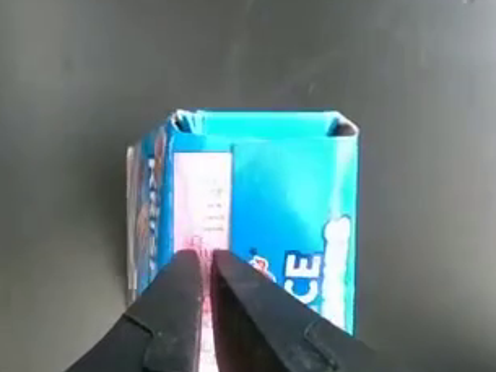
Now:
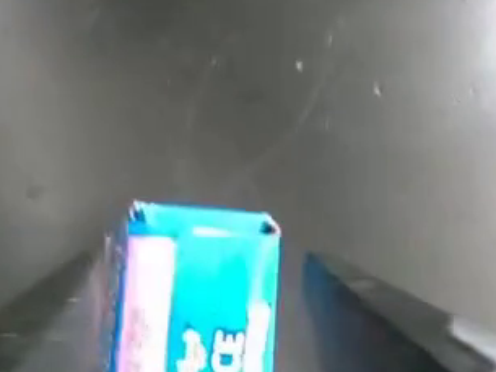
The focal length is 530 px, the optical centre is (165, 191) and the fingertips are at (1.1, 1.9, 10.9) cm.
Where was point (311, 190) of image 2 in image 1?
[373, 104]
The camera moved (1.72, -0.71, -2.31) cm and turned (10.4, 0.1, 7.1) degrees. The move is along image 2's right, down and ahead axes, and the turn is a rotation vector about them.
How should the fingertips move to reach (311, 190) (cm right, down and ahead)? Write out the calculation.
In image 1: (373, 104)
Lens distortion: small
Corrected for the turn = (373, 104) rotated by (-10.4, -0.1, -7.1) degrees = (362, 176)
Shift in x = 362 − 311 = 51 px
Pixels from centre = 362 − 165 = 197 px
Depth = (focal length × move right − pixels from centre × move ahead) / shift = (530 × 1.72 − 197 × (-2.31)) / 51 = (911.6 − (-455.07)) / 51 = 1366.67 / 51 = 26.8 cm
Right of the camera = (x − centre x) × depth / focal length = (311 − 165) × 26.8 / 530 = 7.4 cm
Down from the camera = (y − centre y) × depth / focal length = (190 − 191) × 26.8 / 530 = -0.1 cm
Offset = (right, down, depth) − fingertips = (7.4, -0.1, 26.8) − (1.1, 1.9, 10.9) = (6.3, -2.0, 15.9) cm
Would closing now pinch that exact spot? no
